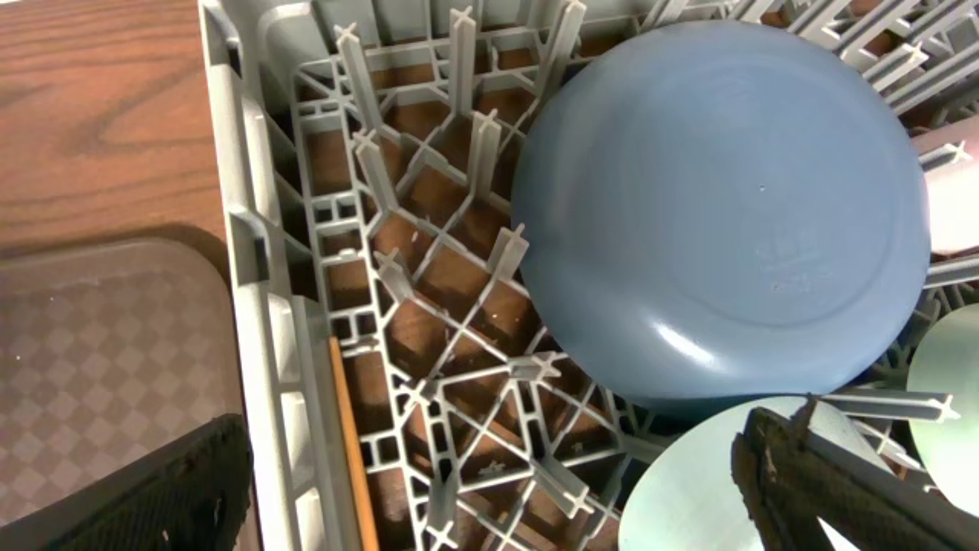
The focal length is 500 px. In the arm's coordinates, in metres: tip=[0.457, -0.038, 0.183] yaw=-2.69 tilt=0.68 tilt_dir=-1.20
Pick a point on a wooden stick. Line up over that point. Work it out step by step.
Wooden stick: at (352, 444)
Spot straight below the gripper: (465, 421)
Offset right in the image ~ -0.057 m
Offset up in the image ~ -0.012 m
Image right, in the arm's axes = (cos(yaw), sin(yaw)) = (cos(-2.69), sin(-2.69)) = (-0.900, -0.436)
Image up, in the arm's axes = (-sin(yaw), cos(yaw)) = (0.436, -0.900)
Move = offset right * image right + offset up * image up = -0.057 * (-0.900, -0.436) + (-0.012) * (0.436, -0.900) = (0.046, 0.036) m
Target = tip + move = (0.457, -0.038) + (0.046, 0.036) = (0.503, -0.002) m
Distance to move = sqrt(0.046**2 + 0.036**2) = 0.058 m
Already lined up (within 0.02 m)? 0.058 >= 0.02, so no
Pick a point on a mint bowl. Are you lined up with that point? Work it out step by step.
Mint bowl: at (719, 490)
Spot straight below the gripper: (465, 421)
Offset right in the image ~ 0.092 m
Offset up in the image ~ -0.021 m
Image right, in the arm's axes = (cos(yaw), sin(yaw)) = (cos(-2.69), sin(-2.69)) = (-0.900, -0.436)
Image up, in the arm's axes = (-sin(yaw), cos(yaw)) = (0.436, -0.900)
Move = offset right * image right + offset up * image up = 0.092 * (-0.900, -0.436) + (-0.021) * (0.436, -0.900) = (-0.092, -0.021) m
Target = tip + move = (0.457, -0.038) + (-0.092, -0.021) = (0.365, -0.059) m
Distance to move = sqrt((-0.092)**2 + (-0.021)**2) = 0.094 m
Lined up (within 0.02 m)? 0.094 >= 0.02, so no
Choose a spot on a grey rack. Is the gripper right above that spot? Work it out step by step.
Grey rack: at (245, 230)
Spot straight below the gripper: (465, 421)
Offset right in the image ~ -0.090 m
Offset up in the image ~ 0.075 m
Image right, in the arm's axes = (cos(yaw), sin(yaw)) = (cos(-2.69), sin(-2.69)) = (-0.900, -0.436)
Image up, in the arm's axes = (-sin(yaw), cos(yaw)) = (0.436, -0.900)
Move = offset right * image right + offset up * image up = -0.090 * (-0.900, -0.436) + 0.075 * (0.436, -0.900) = (0.114, -0.028) m
Target = tip + move = (0.457, -0.038) + (0.114, -0.028) = (0.571, -0.066) m
Distance to move = sqrt(0.114**2 + (-0.028)**2) = 0.117 m
Lined up (within 0.02 m)? 0.117 >= 0.02, so no
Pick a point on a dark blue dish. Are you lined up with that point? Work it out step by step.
Dark blue dish: at (719, 199)
Spot straight below the gripper: (465, 421)
Offset right in the image ~ 0.100 m
Offset up in the image ~ 0.090 m
Image right, in the arm's axes = (cos(yaw), sin(yaw)) = (cos(-2.69), sin(-2.69)) = (-0.900, -0.436)
Image up, in the arm's axes = (-sin(yaw), cos(yaw)) = (0.436, -0.900)
Move = offset right * image right + offset up * image up = 0.100 * (-0.900, -0.436) + 0.090 * (0.436, -0.900) = (-0.051, -0.125) m
Target = tip + move = (0.457, -0.038) + (-0.051, -0.125) = (0.406, -0.163) m
Distance to move = sqrt((-0.051)**2 + (-0.125)**2) = 0.135 m
Lined up (within 0.02 m)? 0.135 >= 0.02, so no
